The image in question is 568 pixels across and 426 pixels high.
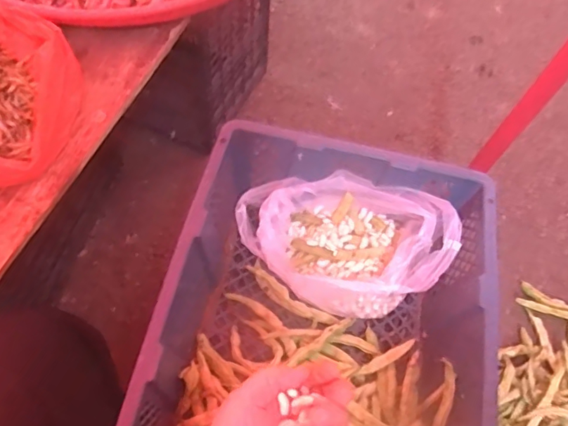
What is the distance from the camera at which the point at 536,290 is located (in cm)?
100.5

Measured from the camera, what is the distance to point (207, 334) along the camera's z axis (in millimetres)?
663

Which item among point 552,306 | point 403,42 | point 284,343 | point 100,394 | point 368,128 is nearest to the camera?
point 100,394

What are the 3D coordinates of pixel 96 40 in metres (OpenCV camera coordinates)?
(-0.252, -0.232, 0.656)

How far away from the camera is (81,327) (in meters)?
0.511

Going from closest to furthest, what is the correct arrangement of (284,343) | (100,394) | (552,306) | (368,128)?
(100,394), (284,343), (552,306), (368,128)

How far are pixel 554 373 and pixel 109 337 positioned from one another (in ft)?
2.616

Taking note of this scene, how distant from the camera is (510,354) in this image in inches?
36.66

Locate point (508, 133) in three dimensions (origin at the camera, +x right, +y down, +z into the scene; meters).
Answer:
(0.347, -0.123, 0.801)

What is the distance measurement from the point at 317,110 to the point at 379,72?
21.1 cm

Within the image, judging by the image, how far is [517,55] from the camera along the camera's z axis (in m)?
1.361

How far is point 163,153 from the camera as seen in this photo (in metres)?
1.140

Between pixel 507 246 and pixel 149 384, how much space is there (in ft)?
2.701

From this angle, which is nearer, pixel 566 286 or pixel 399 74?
pixel 566 286

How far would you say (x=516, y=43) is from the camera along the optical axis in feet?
4.533

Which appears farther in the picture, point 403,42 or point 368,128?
point 403,42

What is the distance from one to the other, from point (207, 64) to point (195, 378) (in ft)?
1.983

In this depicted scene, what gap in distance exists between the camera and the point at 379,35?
1381 millimetres

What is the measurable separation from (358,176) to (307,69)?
701 mm

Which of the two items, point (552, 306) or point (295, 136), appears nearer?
point (295, 136)

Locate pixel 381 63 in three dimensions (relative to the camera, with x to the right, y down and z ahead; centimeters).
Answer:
(25.2, -38.9, 132.3)

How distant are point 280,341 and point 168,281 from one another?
17.8 cm

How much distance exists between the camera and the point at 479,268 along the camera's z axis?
0.587 m
